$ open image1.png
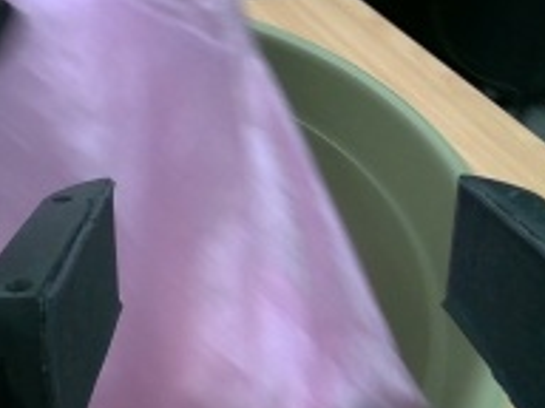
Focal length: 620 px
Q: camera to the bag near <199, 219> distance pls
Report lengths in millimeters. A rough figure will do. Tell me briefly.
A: Somewhere near 149mm.
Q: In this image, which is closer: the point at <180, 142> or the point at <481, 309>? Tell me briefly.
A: The point at <481, 309>, I think.
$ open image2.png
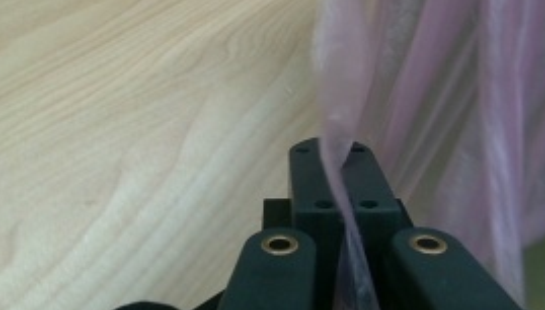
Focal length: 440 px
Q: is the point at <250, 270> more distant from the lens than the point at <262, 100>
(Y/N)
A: N
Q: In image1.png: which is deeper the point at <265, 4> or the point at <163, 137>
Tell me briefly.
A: The point at <265, 4>, I'd say.
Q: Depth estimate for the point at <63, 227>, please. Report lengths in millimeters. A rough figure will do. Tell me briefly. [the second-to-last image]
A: 80mm, roughly.
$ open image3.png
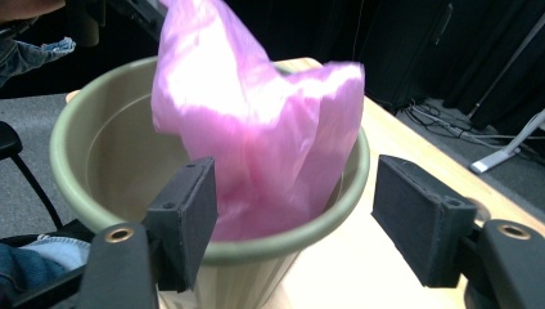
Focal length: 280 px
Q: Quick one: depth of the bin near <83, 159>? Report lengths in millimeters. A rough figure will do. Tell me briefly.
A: The depth is 186mm.
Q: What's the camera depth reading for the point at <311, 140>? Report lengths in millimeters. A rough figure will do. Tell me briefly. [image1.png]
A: Maybe 254mm.
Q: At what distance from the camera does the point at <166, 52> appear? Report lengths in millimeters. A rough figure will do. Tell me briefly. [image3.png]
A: Roughly 158mm.
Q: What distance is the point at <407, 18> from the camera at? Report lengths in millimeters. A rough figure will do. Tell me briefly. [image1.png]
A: Its depth is about 1753mm.
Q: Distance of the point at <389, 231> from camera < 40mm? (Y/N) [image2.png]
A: N
